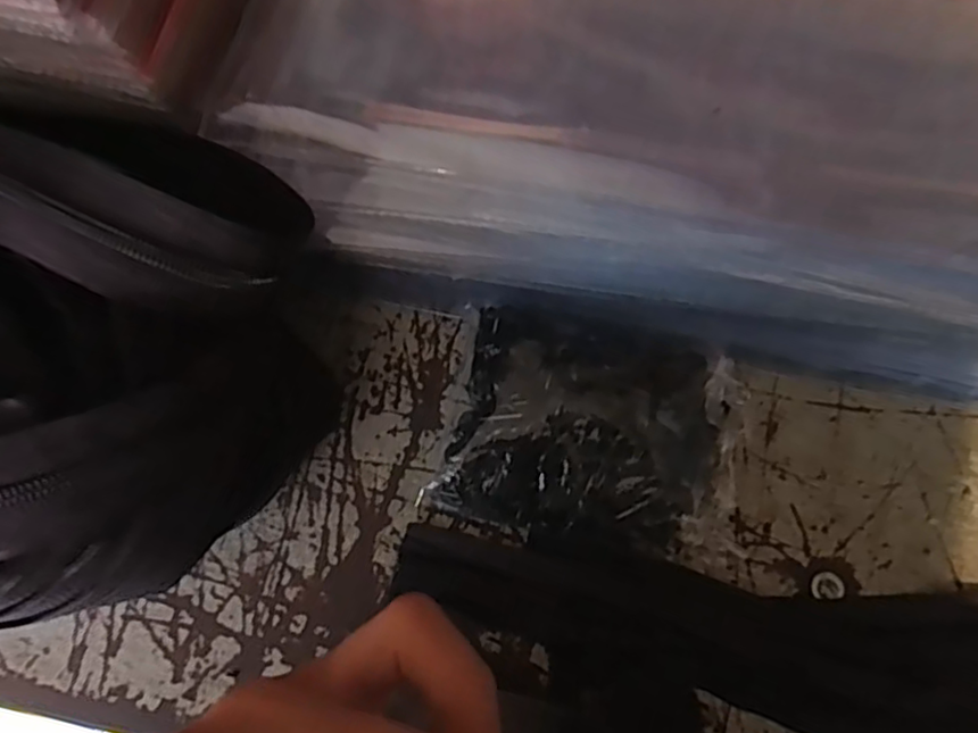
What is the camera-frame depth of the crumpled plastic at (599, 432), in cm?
26.8
